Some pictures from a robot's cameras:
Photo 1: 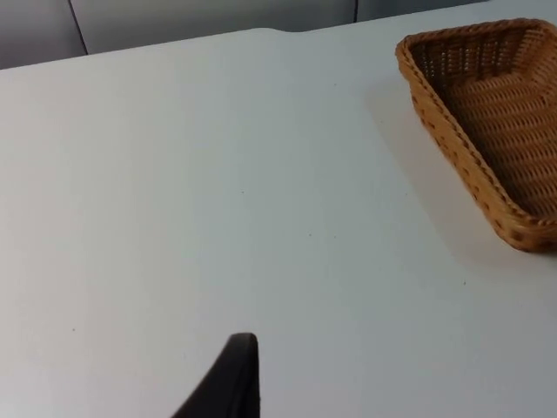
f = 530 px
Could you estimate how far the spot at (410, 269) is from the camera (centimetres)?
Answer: From where the picture was taken, the spot at (410, 269) is about 47.2cm away.
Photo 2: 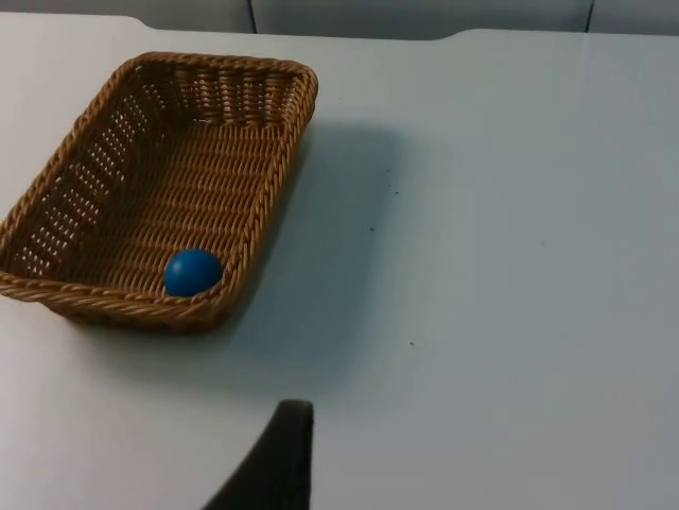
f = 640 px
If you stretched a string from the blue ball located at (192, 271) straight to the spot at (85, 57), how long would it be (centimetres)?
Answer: A straight line from the blue ball located at (192, 271) to the spot at (85, 57) would be 40.7cm long.
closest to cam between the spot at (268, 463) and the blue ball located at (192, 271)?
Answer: Between the spot at (268, 463) and the blue ball located at (192, 271), the one closer to the camera is the spot at (268, 463).
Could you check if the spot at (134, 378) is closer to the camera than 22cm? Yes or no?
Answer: no
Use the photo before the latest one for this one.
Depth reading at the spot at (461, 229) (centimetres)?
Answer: The distance from the camera to the spot at (461, 229) is 50.0cm.
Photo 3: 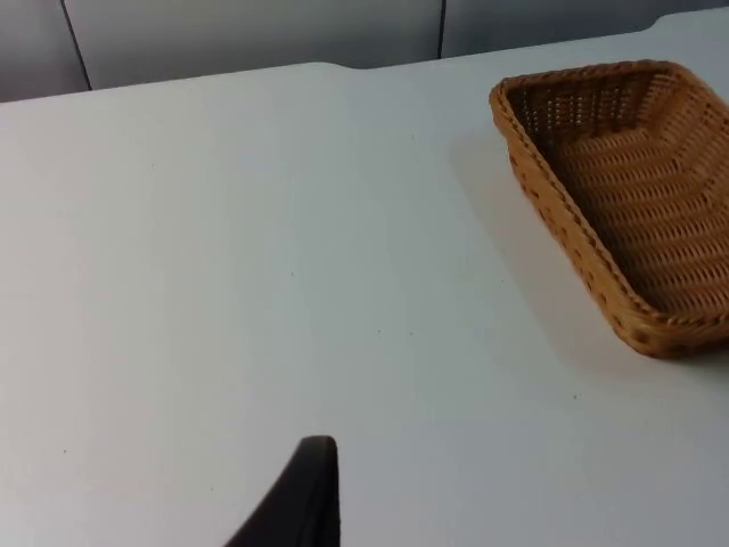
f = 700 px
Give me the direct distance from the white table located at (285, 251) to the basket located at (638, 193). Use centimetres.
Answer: The white table located at (285, 251) and the basket located at (638, 193) sit about 30.7cm from each other.
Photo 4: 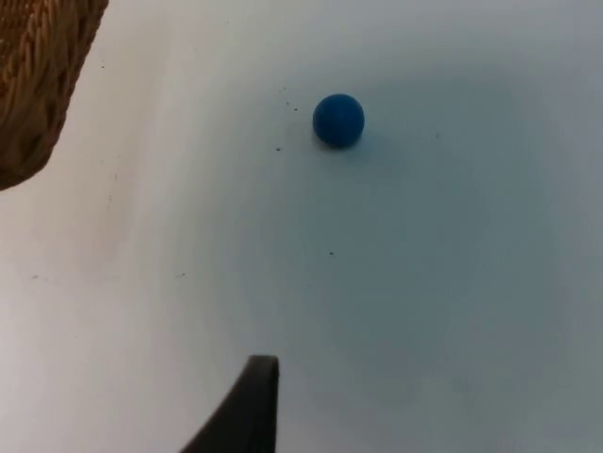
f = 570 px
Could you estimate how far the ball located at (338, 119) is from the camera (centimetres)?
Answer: The ball located at (338, 119) is at a depth of 46.1cm.
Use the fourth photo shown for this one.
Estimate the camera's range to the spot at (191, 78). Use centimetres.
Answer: The camera is separated from the spot at (191, 78) by 56.1cm.
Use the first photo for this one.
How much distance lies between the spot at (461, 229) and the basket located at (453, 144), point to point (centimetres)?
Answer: The Euclidean distance from the spot at (461, 229) to the basket located at (453, 144) measures 8.3cm.
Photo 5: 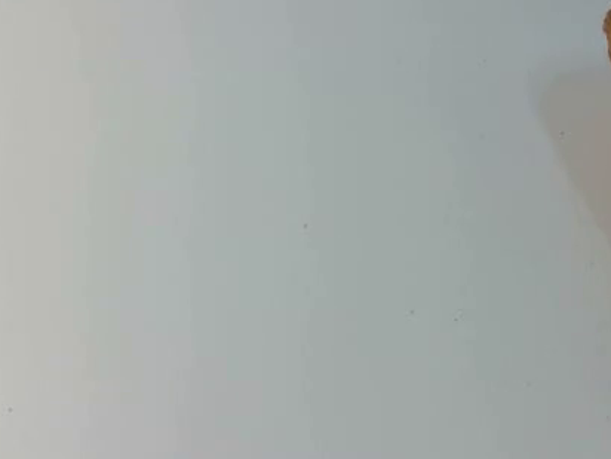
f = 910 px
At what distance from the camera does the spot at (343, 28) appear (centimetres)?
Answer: The spot at (343, 28) is at a depth of 70.3cm.
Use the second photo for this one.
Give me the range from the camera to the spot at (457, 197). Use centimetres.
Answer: The camera sees the spot at (457, 197) at a depth of 54.9cm.
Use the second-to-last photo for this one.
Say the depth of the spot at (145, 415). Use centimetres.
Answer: The image puts the spot at (145, 415) at a depth of 39.3cm.
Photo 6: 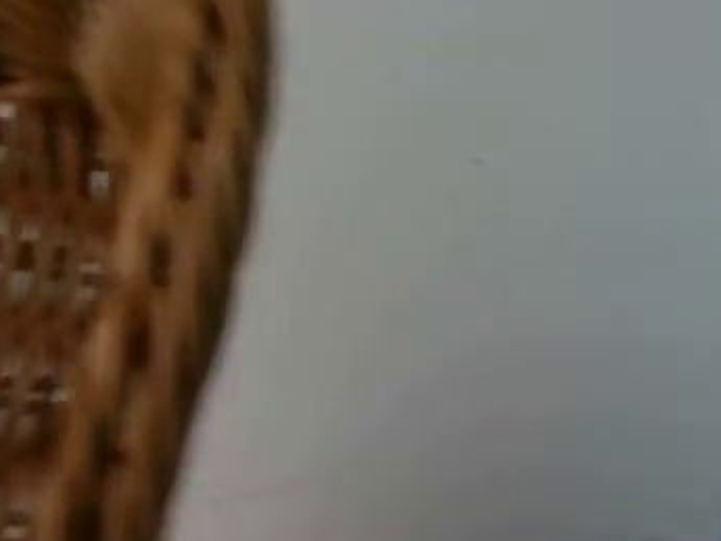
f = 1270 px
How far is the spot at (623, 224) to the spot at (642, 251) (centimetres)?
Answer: In the real scene, the spot at (623, 224) and the spot at (642, 251) are separated by 1.0cm, point to point.
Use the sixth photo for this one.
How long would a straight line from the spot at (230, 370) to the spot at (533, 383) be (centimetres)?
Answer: Straight-line distance, the spot at (230, 370) to the spot at (533, 383): 8.9cm.
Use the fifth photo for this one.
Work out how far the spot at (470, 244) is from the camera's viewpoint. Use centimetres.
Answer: The spot at (470, 244) is at a depth of 54.2cm.
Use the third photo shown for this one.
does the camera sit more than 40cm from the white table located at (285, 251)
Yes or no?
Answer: yes
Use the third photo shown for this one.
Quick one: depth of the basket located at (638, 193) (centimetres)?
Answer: The depth of the basket located at (638, 193) is 60.6cm.
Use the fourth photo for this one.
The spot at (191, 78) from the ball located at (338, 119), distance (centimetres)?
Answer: The segment joining the spot at (191, 78) and the ball located at (338, 119) has a length of 18.0cm.
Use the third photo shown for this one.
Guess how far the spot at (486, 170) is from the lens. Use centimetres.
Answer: The z-distance from the camera to the spot at (486, 170) is 63.8cm.
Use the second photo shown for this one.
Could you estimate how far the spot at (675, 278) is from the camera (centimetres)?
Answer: The spot at (675, 278) lies at roughly 47.7cm from the camera.
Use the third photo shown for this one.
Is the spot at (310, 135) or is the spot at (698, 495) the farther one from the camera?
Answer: From the camera's viewpoint, the farther of the spot at (310, 135) and the spot at (698, 495) is the spot at (310, 135).
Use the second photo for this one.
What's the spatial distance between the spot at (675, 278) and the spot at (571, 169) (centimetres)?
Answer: The 3D distance between the spot at (675, 278) and the spot at (571, 169) comes to 13.4cm.
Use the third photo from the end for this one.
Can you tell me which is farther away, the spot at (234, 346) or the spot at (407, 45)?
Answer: Comparing the spot at (234, 346) with the spot at (407, 45), the object at greater depth is the spot at (407, 45).
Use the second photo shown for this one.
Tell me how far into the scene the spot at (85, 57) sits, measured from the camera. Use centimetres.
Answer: Relative to the camera, the spot at (85, 57) sits at a depth of 72.9cm.
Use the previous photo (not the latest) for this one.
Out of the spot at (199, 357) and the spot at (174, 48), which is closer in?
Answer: Of the two, the spot at (199, 357) and the spot at (174, 48), the one nearest the camera is the spot at (199, 357).
